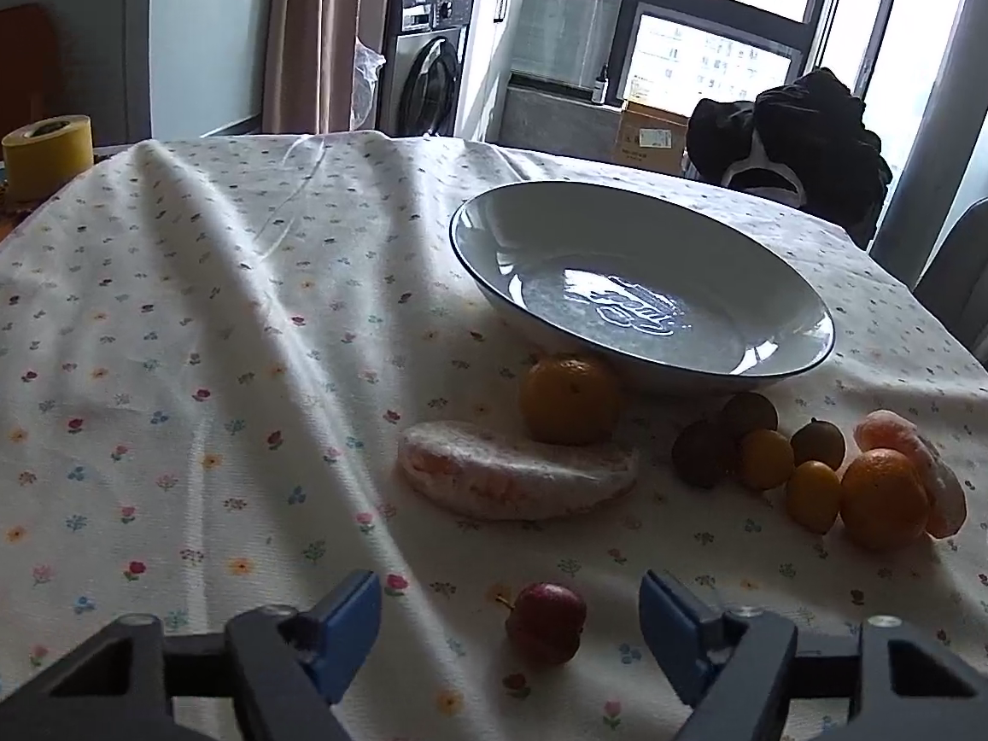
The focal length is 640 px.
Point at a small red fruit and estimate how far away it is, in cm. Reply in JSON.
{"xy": [546, 617], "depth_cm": 16.9}
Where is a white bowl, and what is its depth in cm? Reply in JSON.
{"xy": [689, 306], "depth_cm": 34.9}
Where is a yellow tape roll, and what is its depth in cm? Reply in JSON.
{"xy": [43, 155], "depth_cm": 35.1}
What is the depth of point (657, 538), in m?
0.22
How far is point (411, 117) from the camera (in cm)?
169.7
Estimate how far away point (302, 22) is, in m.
0.98
